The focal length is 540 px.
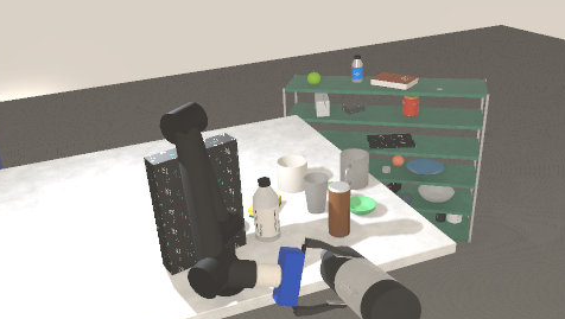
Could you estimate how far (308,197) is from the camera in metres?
1.421

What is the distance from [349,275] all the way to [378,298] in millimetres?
109

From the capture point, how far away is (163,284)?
1.192m

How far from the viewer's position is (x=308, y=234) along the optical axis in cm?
135.0

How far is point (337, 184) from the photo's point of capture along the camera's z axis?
4.258ft

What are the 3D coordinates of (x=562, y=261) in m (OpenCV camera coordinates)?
(1.259, 0.462, 2.470)

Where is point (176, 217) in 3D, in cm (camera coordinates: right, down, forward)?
(-23.3, 12.8, 117.4)

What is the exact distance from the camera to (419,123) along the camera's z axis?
2.459 metres

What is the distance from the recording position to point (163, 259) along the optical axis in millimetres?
1240

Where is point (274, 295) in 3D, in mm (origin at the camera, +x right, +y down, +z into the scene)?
(-14, 248, 973)

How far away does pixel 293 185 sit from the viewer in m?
1.538

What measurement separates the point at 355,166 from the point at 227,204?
1.436 feet

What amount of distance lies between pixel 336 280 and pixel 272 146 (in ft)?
3.035

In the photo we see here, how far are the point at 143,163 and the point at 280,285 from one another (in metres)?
0.983

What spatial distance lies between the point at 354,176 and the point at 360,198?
0.092 meters

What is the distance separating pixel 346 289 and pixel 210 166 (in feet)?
1.161

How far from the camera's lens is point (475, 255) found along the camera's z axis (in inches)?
99.96

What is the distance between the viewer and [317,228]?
1373 millimetres
